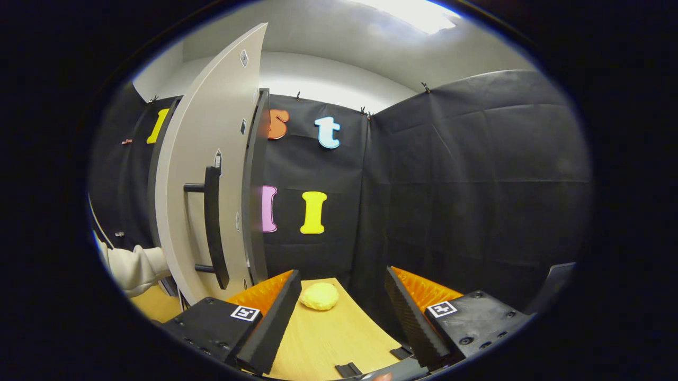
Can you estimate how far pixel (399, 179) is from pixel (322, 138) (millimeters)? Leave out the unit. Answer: 677
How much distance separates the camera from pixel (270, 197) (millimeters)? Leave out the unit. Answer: 1095
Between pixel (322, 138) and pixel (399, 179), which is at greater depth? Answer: pixel (322, 138)
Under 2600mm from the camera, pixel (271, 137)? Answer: yes
